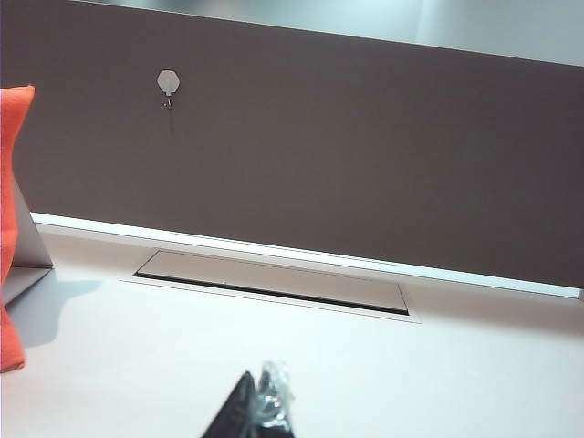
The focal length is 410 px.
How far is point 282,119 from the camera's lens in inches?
23.80

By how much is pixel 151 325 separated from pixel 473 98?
1.671ft

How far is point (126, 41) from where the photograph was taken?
1.918 feet

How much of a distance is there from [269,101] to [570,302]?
0.560 metres

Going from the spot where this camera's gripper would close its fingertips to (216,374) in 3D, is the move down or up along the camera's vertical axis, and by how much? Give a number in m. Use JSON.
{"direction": "down", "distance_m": 0.110}

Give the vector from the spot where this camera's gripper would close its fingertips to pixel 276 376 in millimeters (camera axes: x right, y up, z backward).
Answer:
(-10, -114, -301)

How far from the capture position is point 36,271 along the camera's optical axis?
52.9 cm

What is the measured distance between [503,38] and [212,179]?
52.4 centimetres

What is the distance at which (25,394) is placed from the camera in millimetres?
337

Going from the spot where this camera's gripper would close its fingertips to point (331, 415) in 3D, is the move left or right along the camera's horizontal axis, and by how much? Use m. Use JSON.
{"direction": "right", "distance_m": 0.039}

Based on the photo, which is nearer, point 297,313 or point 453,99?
point 297,313

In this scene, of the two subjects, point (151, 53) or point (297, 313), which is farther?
point (151, 53)

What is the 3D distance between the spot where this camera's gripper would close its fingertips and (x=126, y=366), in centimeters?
34.2

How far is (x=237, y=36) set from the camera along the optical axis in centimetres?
57.4

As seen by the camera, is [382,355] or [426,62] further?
[426,62]

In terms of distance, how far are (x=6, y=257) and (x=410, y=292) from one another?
0.495m

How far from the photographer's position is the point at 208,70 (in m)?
0.590

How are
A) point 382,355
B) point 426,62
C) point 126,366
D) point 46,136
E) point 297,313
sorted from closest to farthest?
1. point 126,366
2. point 382,355
3. point 297,313
4. point 426,62
5. point 46,136

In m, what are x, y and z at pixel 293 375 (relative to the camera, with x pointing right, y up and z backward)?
(-0.004, -0.153, -0.403)

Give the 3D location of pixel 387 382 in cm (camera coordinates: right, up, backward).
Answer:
(8.9, -16.2, -41.0)

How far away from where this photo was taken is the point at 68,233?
0.666 meters

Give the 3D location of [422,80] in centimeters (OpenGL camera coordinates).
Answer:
(17.4, 19.0, -57.7)

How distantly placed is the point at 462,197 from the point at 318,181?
0.218 metres

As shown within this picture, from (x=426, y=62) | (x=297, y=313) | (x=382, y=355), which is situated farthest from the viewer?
(x=426, y=62)

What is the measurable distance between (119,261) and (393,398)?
0.411m

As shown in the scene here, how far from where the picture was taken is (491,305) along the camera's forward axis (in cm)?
60.7

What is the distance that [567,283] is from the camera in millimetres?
661
